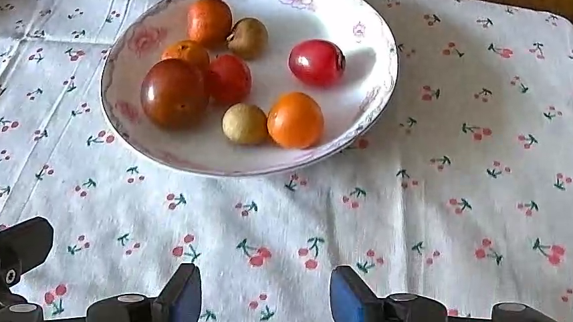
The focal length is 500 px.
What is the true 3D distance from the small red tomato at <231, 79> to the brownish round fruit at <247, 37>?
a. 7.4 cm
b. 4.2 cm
b. 4.2 cm

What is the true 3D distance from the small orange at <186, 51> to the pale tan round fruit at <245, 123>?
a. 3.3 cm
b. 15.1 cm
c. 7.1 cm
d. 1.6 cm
c. 7.1 cm

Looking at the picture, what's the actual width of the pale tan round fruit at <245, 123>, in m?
0.025 m.

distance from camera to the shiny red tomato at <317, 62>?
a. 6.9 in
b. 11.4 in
b. 11.4 in

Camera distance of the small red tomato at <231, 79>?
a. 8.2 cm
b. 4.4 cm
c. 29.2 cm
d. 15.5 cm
c. 29.2 cm

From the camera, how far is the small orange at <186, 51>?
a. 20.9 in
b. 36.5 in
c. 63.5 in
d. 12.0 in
d. 12.0 in

